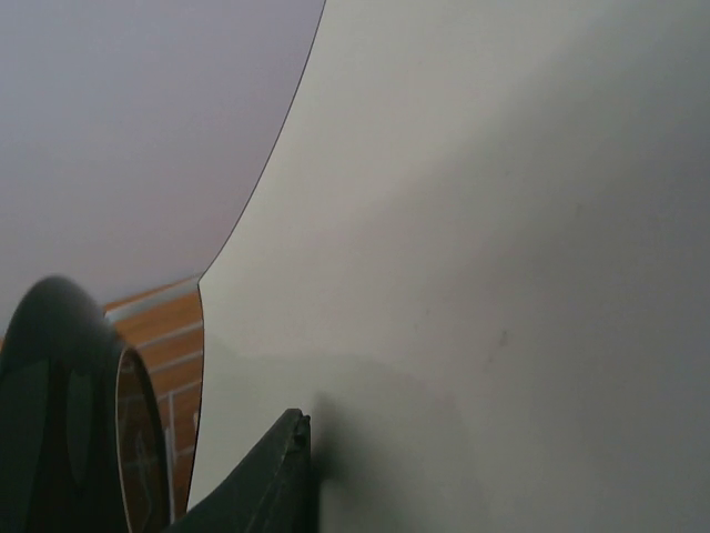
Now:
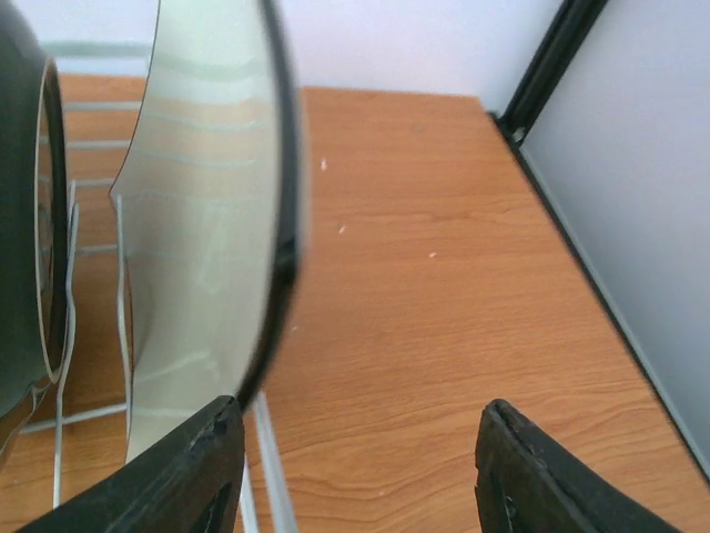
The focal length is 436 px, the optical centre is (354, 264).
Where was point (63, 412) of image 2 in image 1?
out of view
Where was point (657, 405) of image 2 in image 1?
out of view
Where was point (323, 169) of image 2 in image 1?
hidden
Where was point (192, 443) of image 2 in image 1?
on the gripper
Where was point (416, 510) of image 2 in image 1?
out of view
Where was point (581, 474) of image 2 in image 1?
on the gripper
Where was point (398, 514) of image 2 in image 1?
out of view
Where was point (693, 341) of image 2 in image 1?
out of view
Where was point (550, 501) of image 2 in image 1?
on the gripper
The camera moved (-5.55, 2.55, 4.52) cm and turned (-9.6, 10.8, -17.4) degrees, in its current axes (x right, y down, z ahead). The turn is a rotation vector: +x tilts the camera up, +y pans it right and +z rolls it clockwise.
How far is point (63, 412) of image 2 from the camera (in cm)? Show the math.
Match in image 1: out of view, so can't triangulate
Depth by eye ≈ 23.9 cm
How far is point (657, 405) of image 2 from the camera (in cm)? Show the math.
Match in image 1: out of view, so can't triangulate
Depth by eye ≈ 31.2 cm
